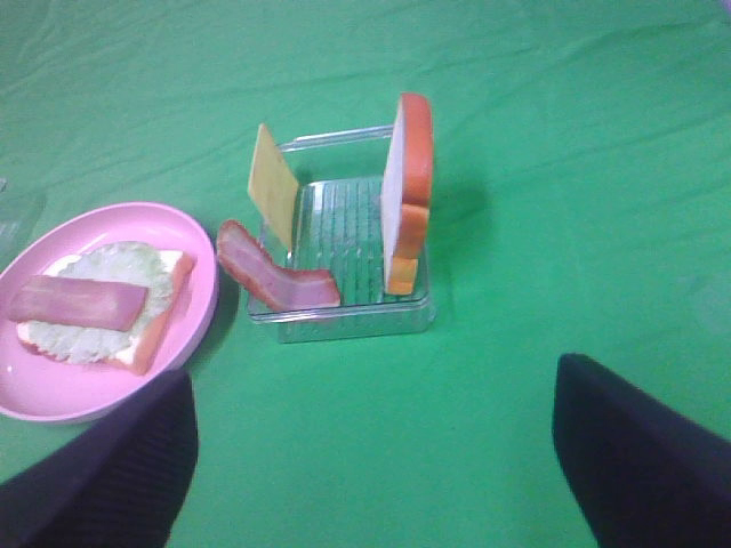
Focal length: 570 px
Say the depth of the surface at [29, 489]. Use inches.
around 3.0 inches
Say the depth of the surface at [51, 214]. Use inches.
around 22.6 inches
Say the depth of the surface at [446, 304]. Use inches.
around 17.0 inches
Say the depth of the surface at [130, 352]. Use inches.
around 17.0 inches
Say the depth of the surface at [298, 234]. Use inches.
around 19.7 inches
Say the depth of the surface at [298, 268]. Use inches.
around 18.7 inches
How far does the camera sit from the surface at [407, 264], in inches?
around 15.9 inches
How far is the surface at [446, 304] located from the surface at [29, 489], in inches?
around 14.6 inches
